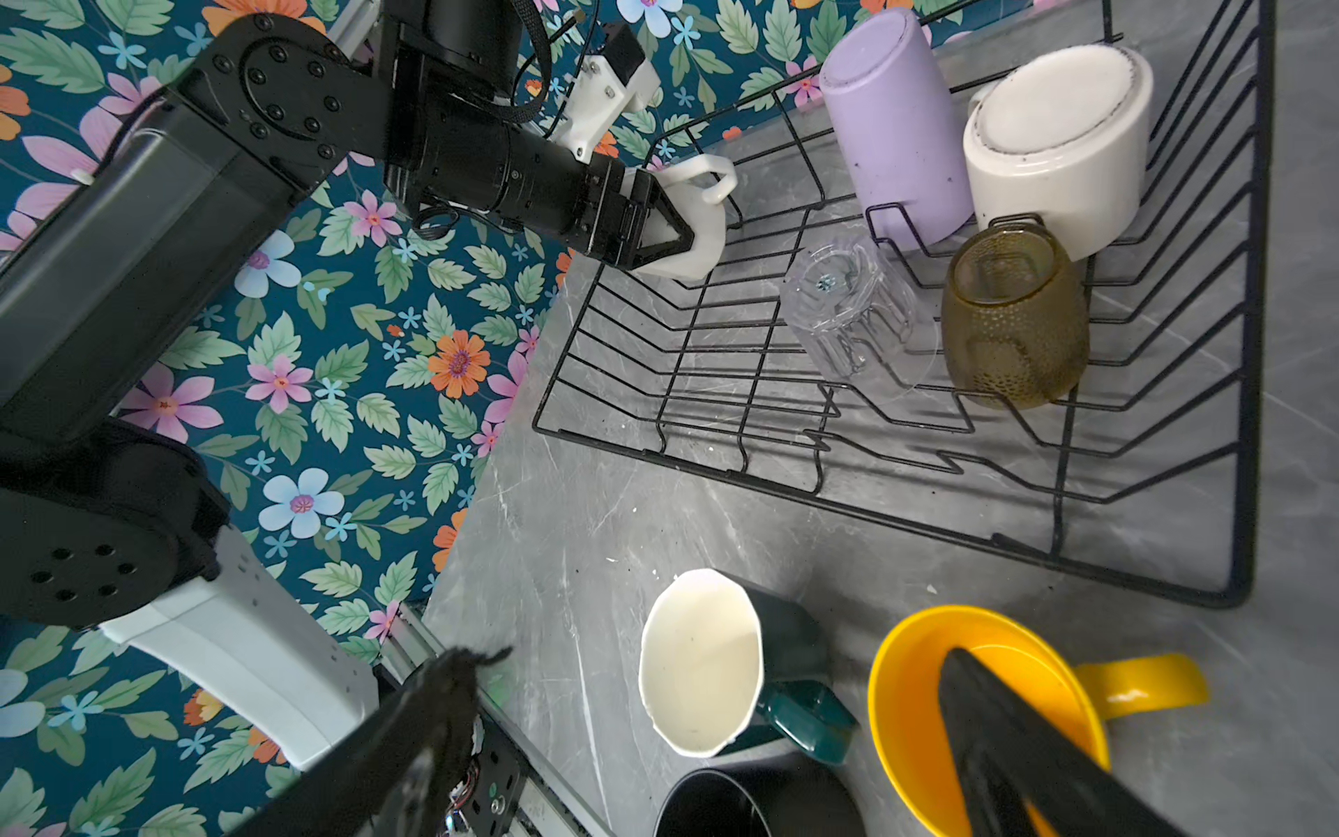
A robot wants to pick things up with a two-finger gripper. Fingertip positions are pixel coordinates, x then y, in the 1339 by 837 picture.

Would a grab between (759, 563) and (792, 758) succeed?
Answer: Yes

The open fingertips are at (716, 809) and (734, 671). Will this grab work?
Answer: No

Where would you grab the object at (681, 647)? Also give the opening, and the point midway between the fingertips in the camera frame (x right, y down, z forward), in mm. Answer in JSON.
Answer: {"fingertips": [[746, 568], [752, 764]], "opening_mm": 90, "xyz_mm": [27, 132, 260]}

